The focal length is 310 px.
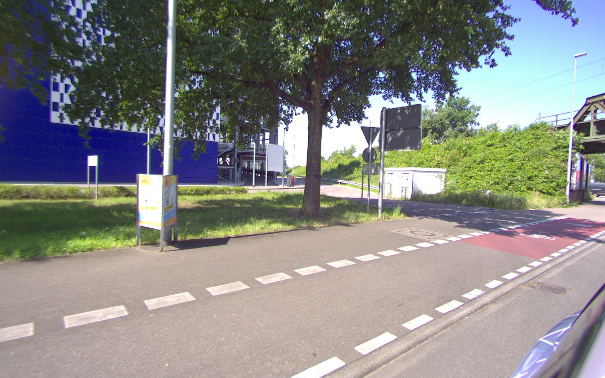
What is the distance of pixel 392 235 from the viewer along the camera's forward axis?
7.88m

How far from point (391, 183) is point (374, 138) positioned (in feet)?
61.3

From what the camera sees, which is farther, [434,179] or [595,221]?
[434,179]

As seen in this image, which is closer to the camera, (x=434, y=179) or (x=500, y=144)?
(x=434, y=179)

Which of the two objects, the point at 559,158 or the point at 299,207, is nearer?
the point at 299,207

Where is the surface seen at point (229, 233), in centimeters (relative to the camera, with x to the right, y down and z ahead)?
(-153, 102, 692)

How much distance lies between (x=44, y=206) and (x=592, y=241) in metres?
17.7

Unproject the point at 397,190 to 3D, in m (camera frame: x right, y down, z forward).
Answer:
(8.95, 0.47, 28.25)

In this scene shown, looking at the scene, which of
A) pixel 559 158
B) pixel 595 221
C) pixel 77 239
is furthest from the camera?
pixel 559 158

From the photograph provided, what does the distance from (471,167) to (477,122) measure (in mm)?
46385

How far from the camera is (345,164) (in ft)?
231

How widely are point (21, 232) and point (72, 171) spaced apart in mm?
22199

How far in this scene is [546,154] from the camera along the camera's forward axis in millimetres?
24275

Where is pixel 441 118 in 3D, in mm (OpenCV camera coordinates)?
(30933, -13841, 67425)

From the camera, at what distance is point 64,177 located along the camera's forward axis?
2541 cm

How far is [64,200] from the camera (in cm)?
1325

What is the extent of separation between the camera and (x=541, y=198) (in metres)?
19.2

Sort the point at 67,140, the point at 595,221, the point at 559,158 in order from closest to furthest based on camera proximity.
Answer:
1. the point at 595,221
2. the point at 559,158
3. the point at 67,140

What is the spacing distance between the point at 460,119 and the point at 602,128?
159 feet

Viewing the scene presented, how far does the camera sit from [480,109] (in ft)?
228

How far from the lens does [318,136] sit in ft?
36.9

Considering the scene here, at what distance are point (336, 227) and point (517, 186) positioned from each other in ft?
66.6

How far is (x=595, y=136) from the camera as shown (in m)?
24.5
